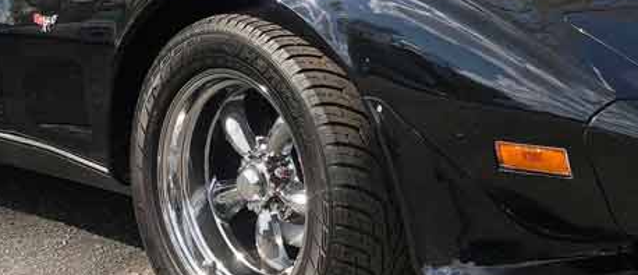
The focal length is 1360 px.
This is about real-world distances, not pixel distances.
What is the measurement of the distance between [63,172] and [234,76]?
2.38 ft

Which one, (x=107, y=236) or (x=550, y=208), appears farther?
(x=107, y=236)

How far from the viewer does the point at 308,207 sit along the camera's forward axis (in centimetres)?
273

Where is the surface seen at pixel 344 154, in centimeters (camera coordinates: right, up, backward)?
(5, -3, -263)

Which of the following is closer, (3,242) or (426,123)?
(426,123)

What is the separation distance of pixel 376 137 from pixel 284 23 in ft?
1.16

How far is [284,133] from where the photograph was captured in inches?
115

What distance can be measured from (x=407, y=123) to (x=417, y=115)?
3 centimetres

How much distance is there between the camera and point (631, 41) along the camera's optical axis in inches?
104

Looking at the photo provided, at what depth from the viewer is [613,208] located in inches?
97.5

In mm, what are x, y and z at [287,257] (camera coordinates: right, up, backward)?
(-68, -261, -2998)

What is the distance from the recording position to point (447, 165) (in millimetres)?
2542

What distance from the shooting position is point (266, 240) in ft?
9.90

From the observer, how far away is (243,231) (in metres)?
3.16

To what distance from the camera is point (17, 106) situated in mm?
3503

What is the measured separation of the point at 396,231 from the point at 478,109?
0.31 metres

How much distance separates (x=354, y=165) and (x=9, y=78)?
124 centimetres

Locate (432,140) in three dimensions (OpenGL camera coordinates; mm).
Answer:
(213, -5, -2550)

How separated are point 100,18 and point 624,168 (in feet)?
4.37

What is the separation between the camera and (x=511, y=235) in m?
2.55
